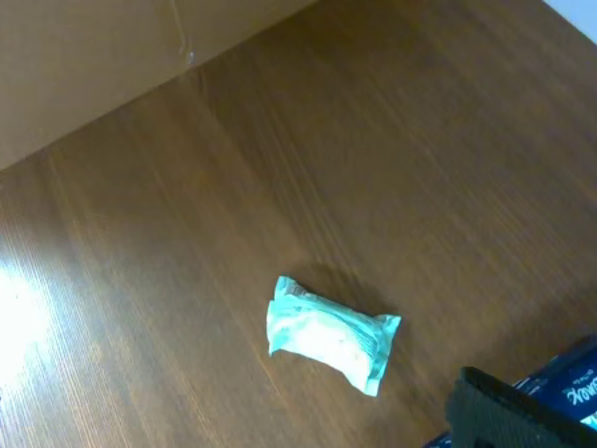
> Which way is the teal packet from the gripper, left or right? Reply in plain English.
Right, as far as I can tell.
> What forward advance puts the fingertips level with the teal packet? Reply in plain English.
I'd say 24.4 centimeters.
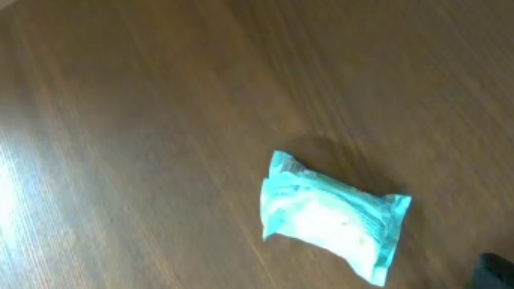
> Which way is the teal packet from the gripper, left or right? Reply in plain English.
Right, as far as I can tell.
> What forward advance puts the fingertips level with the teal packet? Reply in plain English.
I'd say 24.4 centimeters.
